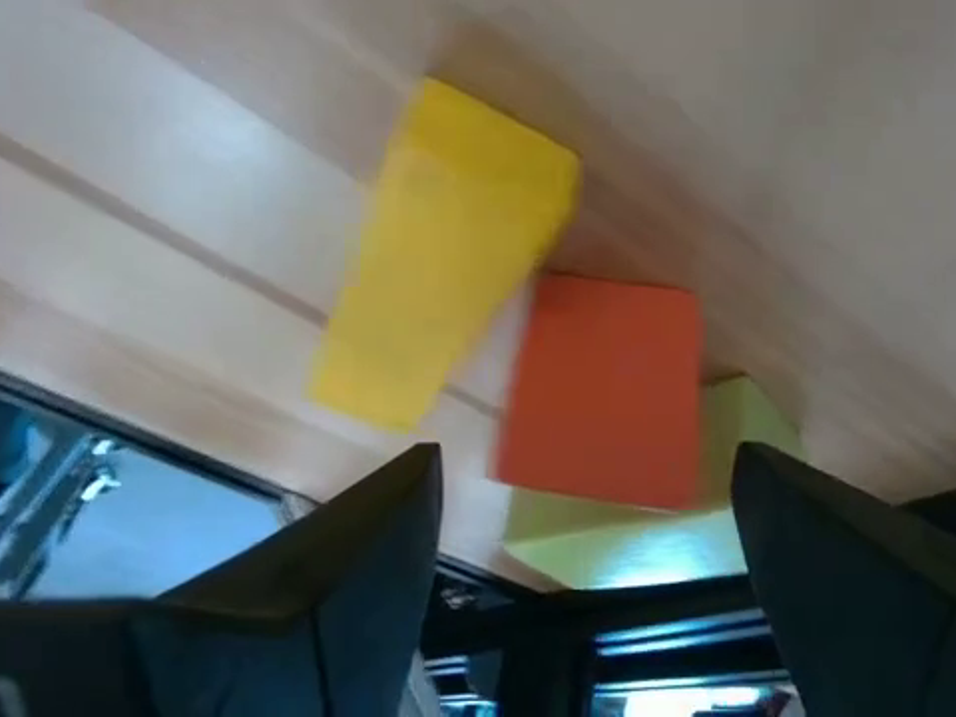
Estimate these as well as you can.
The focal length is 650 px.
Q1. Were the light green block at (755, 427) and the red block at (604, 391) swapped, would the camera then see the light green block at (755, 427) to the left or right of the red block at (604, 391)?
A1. left

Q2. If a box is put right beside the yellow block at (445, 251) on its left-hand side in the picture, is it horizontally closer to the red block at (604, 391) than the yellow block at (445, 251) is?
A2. no

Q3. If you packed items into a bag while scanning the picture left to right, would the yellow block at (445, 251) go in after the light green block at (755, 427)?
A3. no

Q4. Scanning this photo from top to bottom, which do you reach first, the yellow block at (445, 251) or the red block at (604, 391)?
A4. the yellow block

